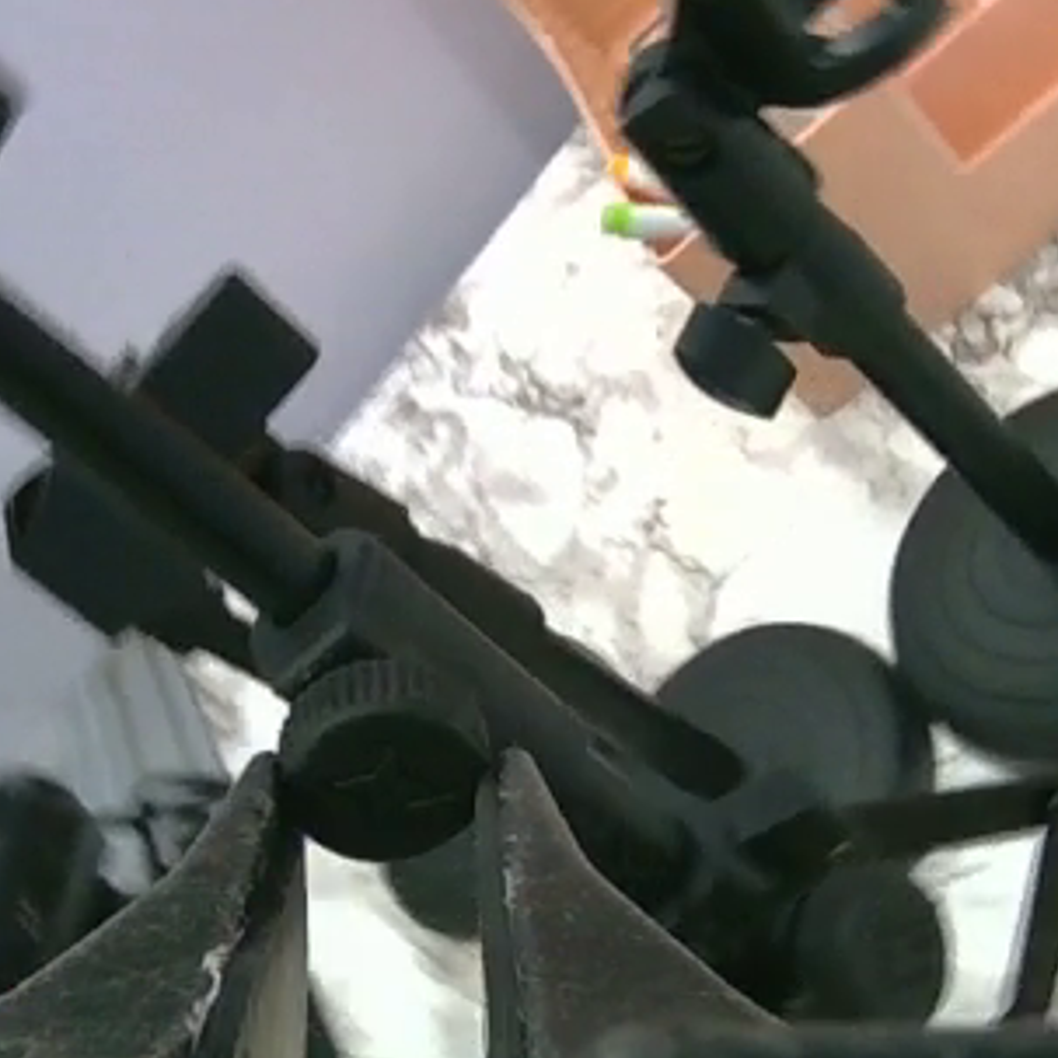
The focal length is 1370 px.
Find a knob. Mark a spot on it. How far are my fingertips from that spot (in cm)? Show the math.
Where the fingertips would meet: pixel (417, 783), depth ≈ 14.9 cm
Knob: pixel (382, 762), depth ≈ 13.9 cm
Forward = object depth - fingertip depth = 13.9 - 14.9 = -1.0 cm
Right of the fingertips ≈ -0.3 cm
Down from the fingertips ≈ -0.3 cm
Total distance = sqrt(forward^2 + right^2 + down^2) = sqrt((-1.0)^2 + (-0.3)^2 + (-0.3)^2) = 1.1 cm
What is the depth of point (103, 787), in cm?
71.9
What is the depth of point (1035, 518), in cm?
33.1
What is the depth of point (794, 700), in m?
0.390
